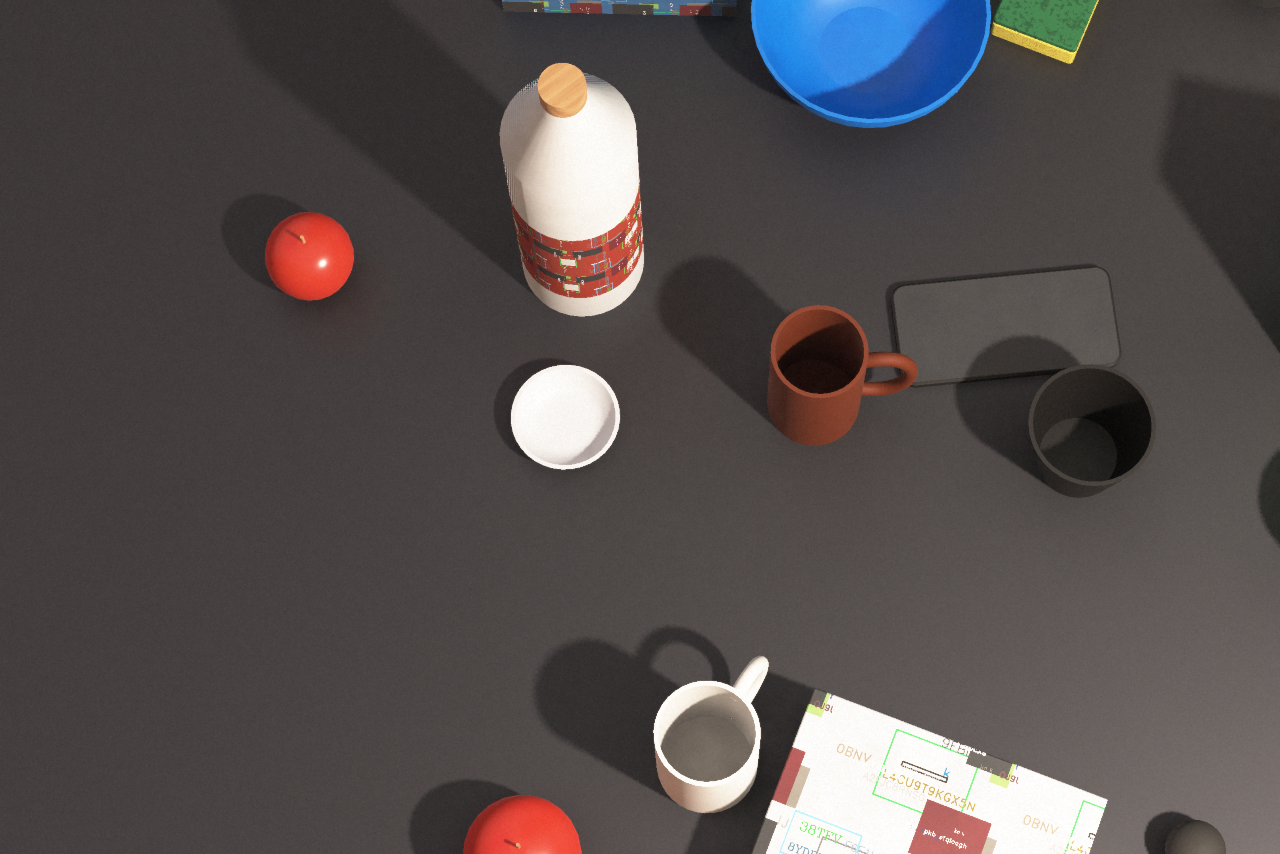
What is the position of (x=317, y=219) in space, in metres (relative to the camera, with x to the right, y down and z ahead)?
(-0.228, -0.147, 1.975)

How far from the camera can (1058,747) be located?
1.908m

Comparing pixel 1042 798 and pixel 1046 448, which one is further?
pixel 1046 448

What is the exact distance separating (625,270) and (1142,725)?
474mm

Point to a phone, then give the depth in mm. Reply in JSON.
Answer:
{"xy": [1006, 325], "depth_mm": 1987}

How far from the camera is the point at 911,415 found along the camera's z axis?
6.489 feet

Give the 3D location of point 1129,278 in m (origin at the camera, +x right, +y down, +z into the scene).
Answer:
(0.351, -0.106, 2.003)

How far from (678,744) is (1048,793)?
25.4 cm

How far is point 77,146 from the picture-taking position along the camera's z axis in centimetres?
205.1

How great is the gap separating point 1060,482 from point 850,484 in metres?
0.150

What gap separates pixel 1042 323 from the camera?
78.21 inches

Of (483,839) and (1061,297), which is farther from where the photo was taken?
(1061,297)

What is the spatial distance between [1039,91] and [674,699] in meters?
0.552

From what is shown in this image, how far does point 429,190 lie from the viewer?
6.676 ft

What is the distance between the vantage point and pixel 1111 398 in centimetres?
193.1

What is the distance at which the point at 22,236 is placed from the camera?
6.666 ft

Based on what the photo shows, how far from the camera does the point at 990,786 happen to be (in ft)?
6.047
